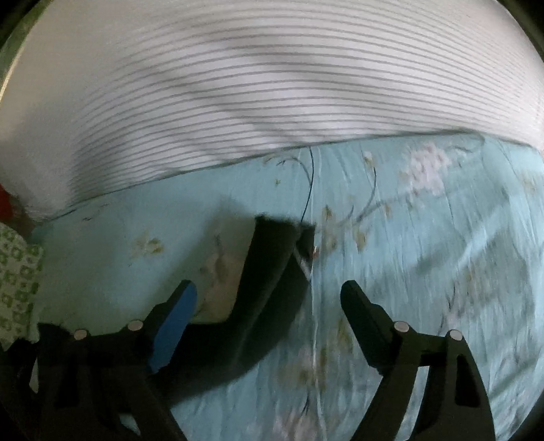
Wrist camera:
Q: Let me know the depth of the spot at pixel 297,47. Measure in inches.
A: Estimated at 6.3 inches.
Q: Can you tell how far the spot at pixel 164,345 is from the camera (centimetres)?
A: I'd say 6.8 centimetres.
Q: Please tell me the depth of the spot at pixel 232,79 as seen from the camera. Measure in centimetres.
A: I'd estimate 18.8 centimetres.
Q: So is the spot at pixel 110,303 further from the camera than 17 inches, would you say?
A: nope
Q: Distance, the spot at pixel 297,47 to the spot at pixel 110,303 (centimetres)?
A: 42.1 centimetres
